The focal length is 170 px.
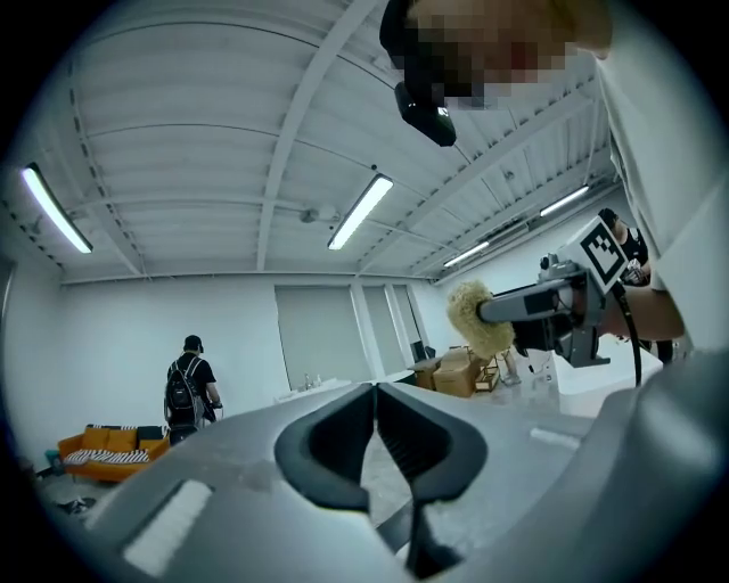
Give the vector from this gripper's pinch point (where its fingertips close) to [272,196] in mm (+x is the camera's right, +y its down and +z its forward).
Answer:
(-874, -953, 1201)

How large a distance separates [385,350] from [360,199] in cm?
292.5

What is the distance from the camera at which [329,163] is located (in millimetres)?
1322

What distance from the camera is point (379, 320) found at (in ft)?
12.18

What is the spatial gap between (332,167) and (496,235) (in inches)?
143.55

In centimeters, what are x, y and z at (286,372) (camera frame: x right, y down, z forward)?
(-121.5, 115.8, 228.0)

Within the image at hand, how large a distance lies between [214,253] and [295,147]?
6.144 ft

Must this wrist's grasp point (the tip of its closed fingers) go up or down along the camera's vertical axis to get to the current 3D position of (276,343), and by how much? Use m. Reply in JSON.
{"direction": "down", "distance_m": 0.675}

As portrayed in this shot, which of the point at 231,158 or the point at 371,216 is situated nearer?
the point at 231,158

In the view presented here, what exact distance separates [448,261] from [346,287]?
2445 mm

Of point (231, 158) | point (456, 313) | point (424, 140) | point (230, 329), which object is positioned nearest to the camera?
point (456, 313)

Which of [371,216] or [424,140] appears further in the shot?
[371,216]

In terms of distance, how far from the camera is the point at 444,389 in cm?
250.5

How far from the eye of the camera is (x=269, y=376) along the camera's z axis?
2124 millimetres

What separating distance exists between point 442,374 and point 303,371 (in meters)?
2.25

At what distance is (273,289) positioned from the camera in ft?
8.58

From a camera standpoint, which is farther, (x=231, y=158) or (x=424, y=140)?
(x=424, y=140)

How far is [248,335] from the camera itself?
216.7 centimetres

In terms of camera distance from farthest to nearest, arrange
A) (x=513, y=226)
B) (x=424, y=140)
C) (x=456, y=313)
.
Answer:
(x=513, y=226)
(x=424, y=140)
(x=456, y=313)

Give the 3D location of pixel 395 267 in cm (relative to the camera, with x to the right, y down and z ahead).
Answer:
(66.1, -67.8, 403.5)

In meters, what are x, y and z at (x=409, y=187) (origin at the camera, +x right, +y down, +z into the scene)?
(0.491, -1.290, 1.815)

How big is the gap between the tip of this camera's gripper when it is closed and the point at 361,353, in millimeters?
3290

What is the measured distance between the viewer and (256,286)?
2.46 meters

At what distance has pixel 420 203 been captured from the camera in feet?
7.00

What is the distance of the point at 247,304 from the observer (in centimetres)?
229.9

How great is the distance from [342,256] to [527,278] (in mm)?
4197

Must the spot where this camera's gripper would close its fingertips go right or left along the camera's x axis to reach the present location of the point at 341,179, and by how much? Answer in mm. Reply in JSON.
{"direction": "left", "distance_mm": 282}
